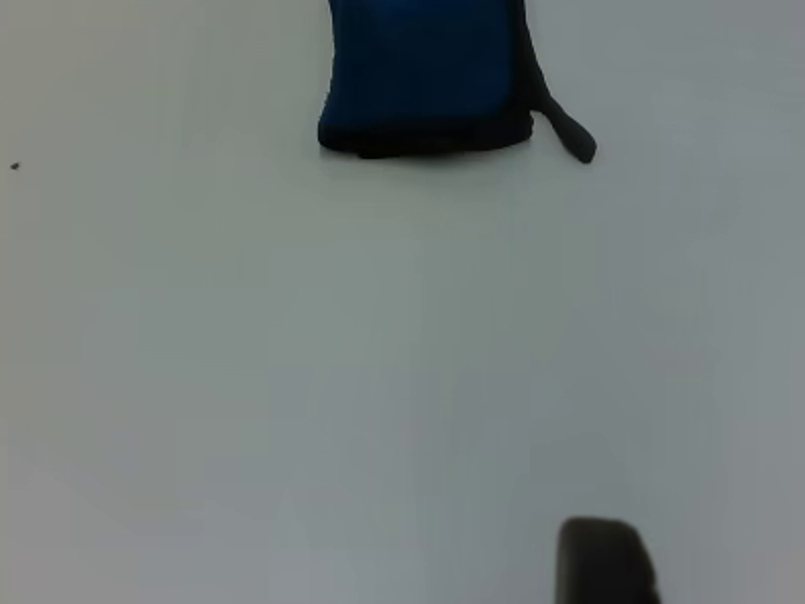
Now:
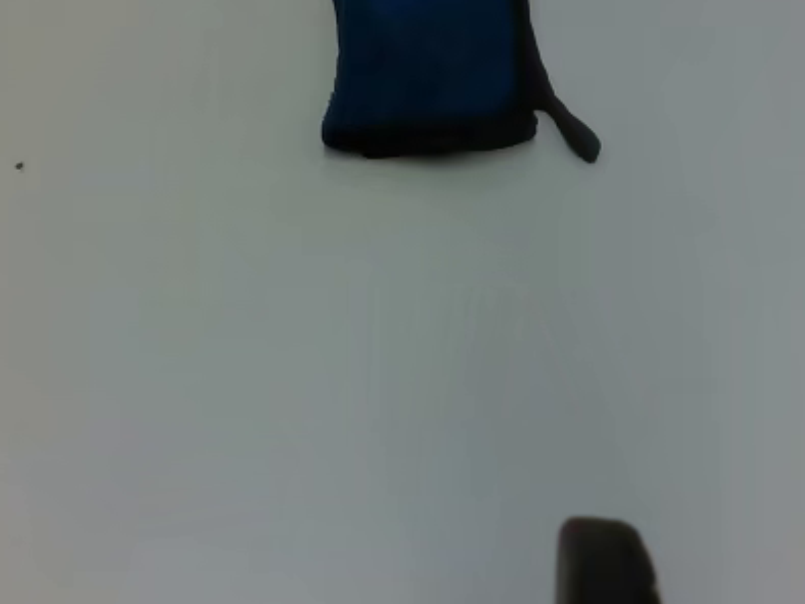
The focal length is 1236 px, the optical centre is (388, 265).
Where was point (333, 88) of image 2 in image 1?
[329, 89]
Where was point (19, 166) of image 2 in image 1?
[15, 166]
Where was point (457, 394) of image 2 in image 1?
[453, 394]
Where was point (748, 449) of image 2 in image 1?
[744, 449]
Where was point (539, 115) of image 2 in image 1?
[535, 116]
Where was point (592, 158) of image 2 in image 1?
[587, 158]
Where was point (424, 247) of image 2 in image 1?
[420, 247]
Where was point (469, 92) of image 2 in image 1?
[465, 93]
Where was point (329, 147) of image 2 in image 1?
[324, 148]
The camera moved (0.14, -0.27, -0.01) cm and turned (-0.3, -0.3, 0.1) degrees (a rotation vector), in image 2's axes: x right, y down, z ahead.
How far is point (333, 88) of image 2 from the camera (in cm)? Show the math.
Match in image 1: (329, 89)
Lens distortion: small
With the camera's turn undone = (329, 89) rotated by (0.3, 0.3, -0.1) degrees = (335, 83)
Shift in y = 83 - 88 = -5 px, too small to triangulate
Estimated depth: about 59.6 cm
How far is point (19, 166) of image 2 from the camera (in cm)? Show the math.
Match in image 1: (15, 166)
Lens distortion: small
With the camera's turn undone = (15, 166) rotated by (0.3, 0.3, -0.1) degrees = (22, 160)
Shift in y = 160 - 166 = -6 px, too small to triangulate
Estimated depth: about 58.6 cm
